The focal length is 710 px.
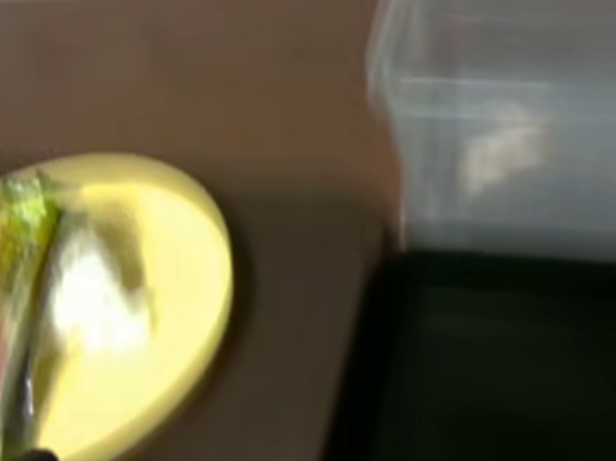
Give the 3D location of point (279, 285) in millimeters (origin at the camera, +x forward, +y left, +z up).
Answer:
(368, 13, -29)

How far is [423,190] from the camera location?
35.9 cm

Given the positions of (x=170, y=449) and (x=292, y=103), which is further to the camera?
(x=292, y=103)

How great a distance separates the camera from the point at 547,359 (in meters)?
0.307

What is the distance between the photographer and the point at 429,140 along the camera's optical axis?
1.015 feet

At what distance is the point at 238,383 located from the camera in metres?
0.334

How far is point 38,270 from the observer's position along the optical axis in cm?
36.0

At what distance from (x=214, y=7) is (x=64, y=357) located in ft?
1.039

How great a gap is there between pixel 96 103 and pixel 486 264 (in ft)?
1.029

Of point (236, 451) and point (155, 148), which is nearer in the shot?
point (236, 451)

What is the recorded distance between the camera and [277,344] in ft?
1.130

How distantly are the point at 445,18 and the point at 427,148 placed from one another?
0.099 m

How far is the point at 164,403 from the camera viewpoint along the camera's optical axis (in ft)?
1.059

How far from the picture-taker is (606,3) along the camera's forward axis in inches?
13.94

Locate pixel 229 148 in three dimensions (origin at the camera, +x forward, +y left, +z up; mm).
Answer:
(451, 46, 50)

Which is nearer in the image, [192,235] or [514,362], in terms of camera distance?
[514,362]

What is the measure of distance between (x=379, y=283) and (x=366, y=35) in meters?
0.250

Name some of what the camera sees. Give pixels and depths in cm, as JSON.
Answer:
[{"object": "plate", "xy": [164, 227], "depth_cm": 39.5}]
